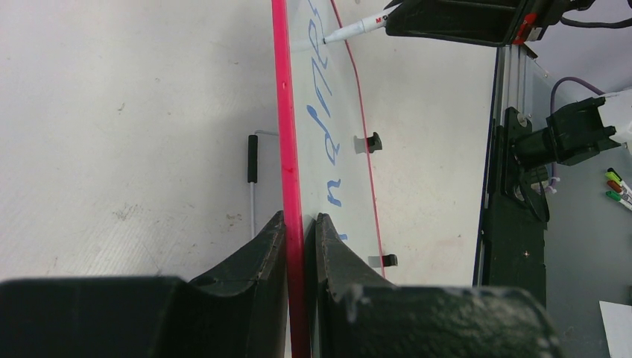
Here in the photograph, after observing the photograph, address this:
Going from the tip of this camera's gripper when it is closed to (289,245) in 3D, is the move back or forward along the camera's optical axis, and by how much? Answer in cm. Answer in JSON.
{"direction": "back", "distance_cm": 2.9}

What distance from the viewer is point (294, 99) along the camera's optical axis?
144mm

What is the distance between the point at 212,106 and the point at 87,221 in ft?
0.541

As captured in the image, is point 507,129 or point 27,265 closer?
point 27,265

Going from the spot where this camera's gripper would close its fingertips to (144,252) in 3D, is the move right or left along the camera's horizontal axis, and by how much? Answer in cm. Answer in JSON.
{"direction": "left", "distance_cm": 14.8}

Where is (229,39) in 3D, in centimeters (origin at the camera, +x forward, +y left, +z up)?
(38.6, 10.2, 17.3)

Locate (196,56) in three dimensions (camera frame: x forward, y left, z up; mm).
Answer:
(360, 133, 143)

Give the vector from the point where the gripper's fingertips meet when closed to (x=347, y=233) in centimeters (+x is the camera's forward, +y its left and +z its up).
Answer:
(6.8, -2.8, -1.7)

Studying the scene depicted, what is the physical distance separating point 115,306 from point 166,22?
400 mm

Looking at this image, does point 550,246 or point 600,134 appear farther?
point 550,246

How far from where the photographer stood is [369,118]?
0.456 m

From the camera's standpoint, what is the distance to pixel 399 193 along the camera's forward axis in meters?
0.445

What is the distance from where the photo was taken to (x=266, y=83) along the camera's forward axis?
39.3 centimetres

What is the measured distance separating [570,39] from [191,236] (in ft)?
2.784

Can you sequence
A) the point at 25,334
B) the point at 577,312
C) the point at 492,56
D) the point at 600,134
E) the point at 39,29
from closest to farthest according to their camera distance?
the point at 25,334 → the point at 39,29 → the point at 600,134 → the point at 577,312 → the point at 492,56

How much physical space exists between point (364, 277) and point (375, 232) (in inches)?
12.98

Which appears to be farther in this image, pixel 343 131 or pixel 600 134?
pixel 600 134

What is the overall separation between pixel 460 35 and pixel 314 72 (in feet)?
0.366

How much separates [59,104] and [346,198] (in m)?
0.272

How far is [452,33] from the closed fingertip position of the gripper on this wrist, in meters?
0.173

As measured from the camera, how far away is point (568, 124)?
19.30 inches

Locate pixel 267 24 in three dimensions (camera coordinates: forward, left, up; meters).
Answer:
(0.418, 0.060, 0.206)

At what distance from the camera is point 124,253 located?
28.1cm

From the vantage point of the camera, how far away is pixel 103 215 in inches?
11.07

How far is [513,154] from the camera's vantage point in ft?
1.899

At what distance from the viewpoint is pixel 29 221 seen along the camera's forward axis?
0.843 feet

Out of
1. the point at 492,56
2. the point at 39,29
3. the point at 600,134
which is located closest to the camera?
the point at 39,29
